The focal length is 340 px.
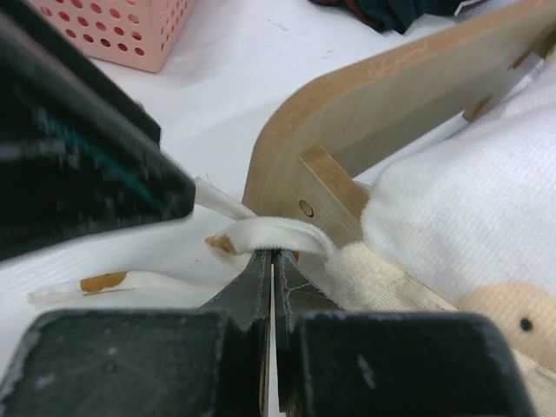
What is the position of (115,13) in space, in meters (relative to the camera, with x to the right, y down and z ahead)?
(-0.132, -0.159, 0.271)

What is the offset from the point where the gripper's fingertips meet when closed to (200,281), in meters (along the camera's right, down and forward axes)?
(-0.051, 0.031, 0.080)

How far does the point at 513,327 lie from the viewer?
0.09m

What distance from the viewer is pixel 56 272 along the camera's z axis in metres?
0.21

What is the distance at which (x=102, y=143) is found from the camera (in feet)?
0.24

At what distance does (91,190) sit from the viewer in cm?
7.8

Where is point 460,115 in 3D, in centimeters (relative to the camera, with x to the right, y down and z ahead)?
(20.9, -10.8, 38.4)

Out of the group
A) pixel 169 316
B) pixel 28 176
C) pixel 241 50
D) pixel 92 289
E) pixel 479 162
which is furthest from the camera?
pixel 241 50

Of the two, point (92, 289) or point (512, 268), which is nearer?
point (512, 268)

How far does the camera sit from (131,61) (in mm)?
307

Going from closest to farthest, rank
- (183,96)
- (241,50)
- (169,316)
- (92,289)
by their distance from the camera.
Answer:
(169,316), (92,289), (183,96), (241,50)

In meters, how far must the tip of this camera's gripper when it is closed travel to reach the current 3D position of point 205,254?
0.10

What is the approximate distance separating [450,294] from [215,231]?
182 millimetres

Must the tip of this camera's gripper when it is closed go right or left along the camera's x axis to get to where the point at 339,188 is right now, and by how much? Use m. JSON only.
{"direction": "right", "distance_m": 0.026}

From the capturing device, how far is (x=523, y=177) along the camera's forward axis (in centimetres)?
9.1

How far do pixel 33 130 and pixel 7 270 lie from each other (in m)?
0.20

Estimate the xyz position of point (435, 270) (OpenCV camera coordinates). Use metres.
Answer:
(0.045, 0.017, 0.097)

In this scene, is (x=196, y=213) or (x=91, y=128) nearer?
(x=91, y=128)

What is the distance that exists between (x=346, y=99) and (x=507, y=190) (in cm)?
6.5

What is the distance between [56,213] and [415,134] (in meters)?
0.24

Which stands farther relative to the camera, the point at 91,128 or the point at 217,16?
the point at 217,16

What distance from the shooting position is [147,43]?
28.9 cm

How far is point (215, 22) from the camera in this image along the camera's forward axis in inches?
14.88

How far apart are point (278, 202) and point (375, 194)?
0.07 m

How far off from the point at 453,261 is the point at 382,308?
0.03 metres

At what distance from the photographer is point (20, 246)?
0.241 feet

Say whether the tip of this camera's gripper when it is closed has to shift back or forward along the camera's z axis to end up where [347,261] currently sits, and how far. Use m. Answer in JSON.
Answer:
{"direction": "back", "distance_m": 0.036}
